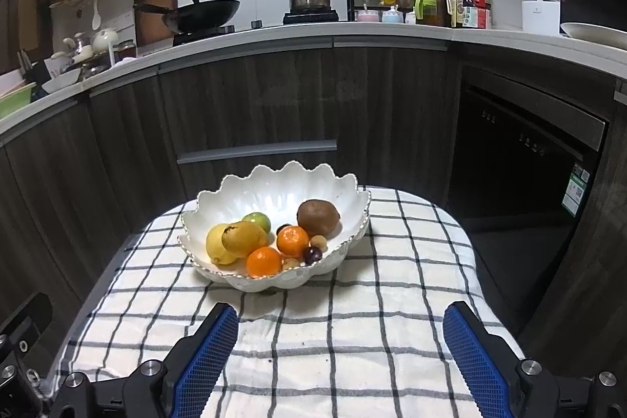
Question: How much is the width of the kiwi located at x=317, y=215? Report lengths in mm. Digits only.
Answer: 64

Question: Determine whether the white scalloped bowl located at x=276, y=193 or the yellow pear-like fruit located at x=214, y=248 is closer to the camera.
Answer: yellow pear-like fruit

